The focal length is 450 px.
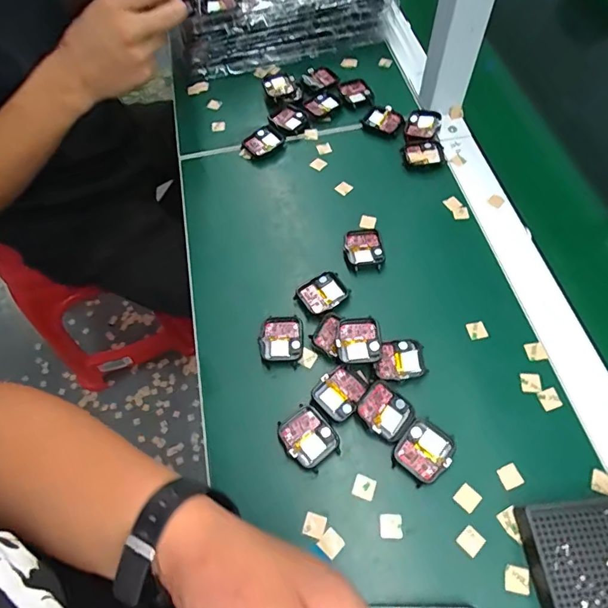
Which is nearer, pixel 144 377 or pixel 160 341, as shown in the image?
pixel 160 341

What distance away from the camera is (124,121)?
80.3 centimetres

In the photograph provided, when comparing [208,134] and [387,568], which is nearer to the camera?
[387,568]

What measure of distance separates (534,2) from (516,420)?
1.334 meters

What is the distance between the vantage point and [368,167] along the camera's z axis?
501 millimetres

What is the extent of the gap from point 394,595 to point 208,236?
0.359 meters

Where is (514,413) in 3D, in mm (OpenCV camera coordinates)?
(171, 89, 363)

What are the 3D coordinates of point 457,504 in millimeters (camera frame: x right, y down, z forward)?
(114, 149, 331)

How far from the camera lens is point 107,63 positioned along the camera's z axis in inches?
18.42

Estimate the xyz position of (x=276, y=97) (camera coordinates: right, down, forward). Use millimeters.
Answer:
(-34, -257, 555)

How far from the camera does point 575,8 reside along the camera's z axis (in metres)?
1.218

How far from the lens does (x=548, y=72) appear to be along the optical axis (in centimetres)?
138.5

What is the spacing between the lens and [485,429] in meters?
0.358

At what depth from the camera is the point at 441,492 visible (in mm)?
335

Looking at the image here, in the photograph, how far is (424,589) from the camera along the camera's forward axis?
30.8cm

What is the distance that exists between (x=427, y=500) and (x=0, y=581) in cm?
26.6

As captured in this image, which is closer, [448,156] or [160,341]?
[448,156]

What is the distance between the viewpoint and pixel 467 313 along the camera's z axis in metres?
0.408

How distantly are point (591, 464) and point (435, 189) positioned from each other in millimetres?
296

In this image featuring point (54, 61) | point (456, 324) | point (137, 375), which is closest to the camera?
point (456, 324)

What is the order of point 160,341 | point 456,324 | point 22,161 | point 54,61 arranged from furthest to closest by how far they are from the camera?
point 160,341, point 22,161, point 54,61, point 456,324

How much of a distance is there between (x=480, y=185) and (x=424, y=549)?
0.359 meters

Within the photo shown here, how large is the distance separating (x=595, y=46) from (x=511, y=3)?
297mm
